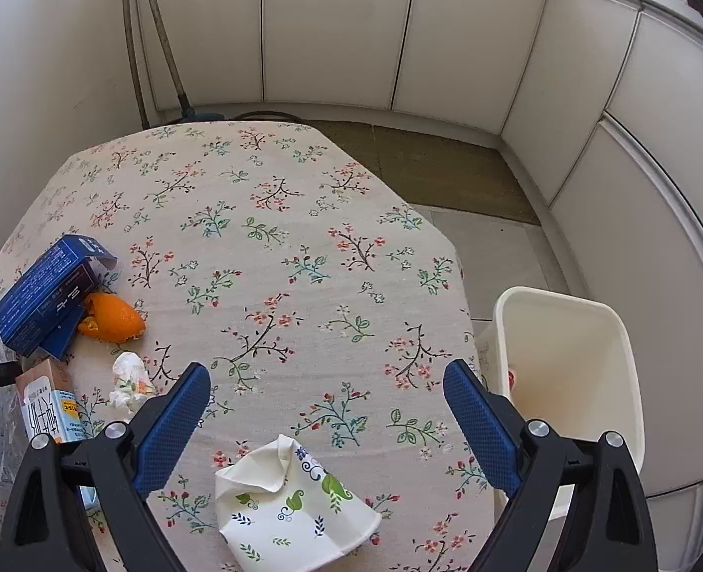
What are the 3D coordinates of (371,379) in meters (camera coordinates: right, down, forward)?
(0.015, 0.067, 0.216)

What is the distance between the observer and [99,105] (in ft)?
1.59

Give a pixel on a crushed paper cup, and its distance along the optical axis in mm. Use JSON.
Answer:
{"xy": [293, 506], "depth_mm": 139}

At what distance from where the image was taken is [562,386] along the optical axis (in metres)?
0.36

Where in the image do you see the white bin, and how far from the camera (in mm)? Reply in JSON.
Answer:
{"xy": [578, 371], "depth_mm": 335}

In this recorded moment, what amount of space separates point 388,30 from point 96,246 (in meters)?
0.86

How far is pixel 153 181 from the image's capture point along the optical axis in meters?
0.29

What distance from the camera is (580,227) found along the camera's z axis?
0.57m

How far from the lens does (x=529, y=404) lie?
1.372 ft

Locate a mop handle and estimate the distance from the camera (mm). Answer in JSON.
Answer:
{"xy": [164, 42], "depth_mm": 451}

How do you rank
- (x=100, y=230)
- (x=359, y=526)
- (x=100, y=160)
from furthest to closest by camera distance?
(x=100, y=160)
(x=100, y=230)
(x=359, y=526)

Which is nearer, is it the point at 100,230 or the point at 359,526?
the point at 359,526

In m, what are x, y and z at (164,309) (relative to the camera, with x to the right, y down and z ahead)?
(-0.155, 0.020, 0.222)

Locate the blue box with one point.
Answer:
(46, 294)

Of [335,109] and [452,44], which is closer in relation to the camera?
[452,44]

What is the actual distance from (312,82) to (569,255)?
86.3 cm

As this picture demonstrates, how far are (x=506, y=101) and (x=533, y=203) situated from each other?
35.4 cm

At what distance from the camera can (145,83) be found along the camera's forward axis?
0.67m

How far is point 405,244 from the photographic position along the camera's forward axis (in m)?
0.29

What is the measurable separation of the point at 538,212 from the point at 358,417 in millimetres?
867

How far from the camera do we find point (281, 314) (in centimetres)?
23.6
